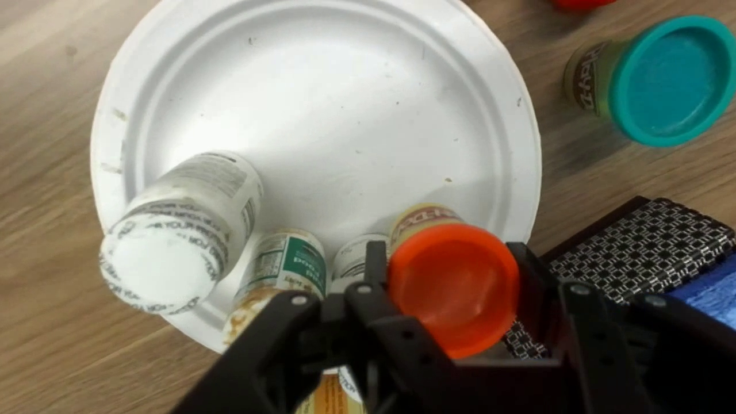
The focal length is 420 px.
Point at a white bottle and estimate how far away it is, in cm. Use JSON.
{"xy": [184, 229], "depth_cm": 14.2}
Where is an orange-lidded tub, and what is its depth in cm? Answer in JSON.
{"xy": [453, 292], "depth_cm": 15.0}
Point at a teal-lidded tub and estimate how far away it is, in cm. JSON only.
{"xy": [669, 80], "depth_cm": 17.5}
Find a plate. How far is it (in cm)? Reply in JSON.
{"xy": [321, 103], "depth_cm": 21.1}
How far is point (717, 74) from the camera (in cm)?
17.4
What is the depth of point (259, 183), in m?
0.214
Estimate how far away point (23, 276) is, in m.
0.232
